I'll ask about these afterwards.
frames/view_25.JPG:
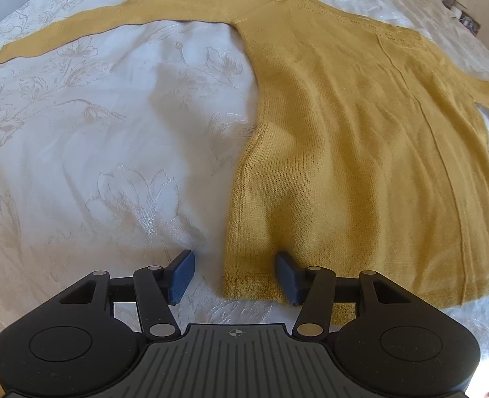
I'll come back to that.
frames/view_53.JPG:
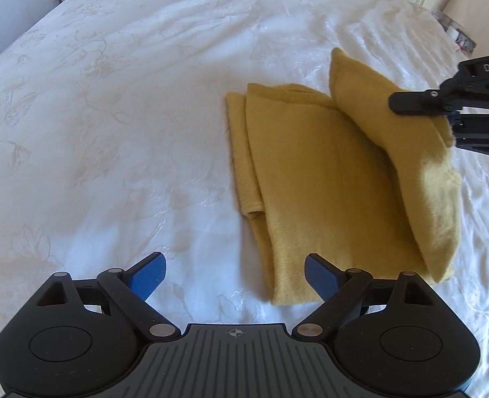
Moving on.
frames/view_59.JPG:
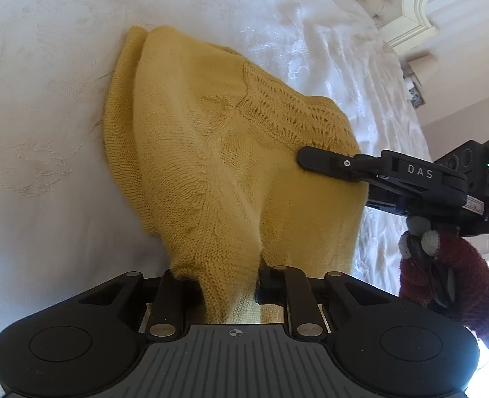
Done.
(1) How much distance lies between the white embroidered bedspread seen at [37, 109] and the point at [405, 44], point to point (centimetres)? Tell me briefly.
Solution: roughly 197.2 cm
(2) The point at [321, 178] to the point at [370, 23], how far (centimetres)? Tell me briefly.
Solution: Roughly 128.0 cm.
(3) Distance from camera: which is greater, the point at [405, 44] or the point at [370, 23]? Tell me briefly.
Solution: My answer is the point at [405, 44].
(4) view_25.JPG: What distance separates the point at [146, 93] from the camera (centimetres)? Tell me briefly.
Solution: It's about 18.5 cm away.
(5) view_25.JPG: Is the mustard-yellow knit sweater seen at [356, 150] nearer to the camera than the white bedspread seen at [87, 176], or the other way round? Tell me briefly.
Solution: The nearer one is the white bedspread.
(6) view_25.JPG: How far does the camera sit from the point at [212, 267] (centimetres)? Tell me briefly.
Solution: Roughly 13.6 cm.
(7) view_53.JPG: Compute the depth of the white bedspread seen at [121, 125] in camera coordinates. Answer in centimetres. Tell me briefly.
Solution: Roughly 24.8 cm from the viewpoint.
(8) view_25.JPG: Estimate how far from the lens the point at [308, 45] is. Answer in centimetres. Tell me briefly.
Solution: Depth: 24.6 cm.
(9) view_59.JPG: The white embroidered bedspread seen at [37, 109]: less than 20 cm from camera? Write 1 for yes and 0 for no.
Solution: 1
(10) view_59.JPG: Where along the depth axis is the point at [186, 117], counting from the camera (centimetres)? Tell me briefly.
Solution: The camera is 13.8 cm from the point at [186, 117].
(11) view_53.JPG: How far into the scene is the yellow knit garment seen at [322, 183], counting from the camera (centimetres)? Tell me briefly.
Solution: It's about 25.6 cm away.
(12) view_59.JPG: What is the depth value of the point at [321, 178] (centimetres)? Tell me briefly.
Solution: Approximately 20.0 cm.
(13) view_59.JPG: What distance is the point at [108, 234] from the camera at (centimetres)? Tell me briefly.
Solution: Depth: 11.9 cm.
